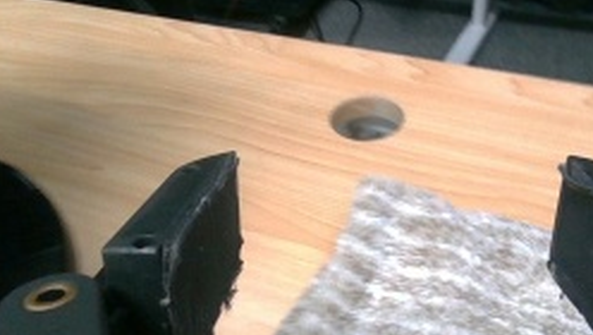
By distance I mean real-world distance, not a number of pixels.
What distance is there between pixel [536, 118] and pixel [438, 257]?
about 161 millimetres
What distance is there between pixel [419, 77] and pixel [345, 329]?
about 228 millimetres
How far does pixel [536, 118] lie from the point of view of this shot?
about 328 millimetres
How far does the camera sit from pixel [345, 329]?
about 209 millimetres
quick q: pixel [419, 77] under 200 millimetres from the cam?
no
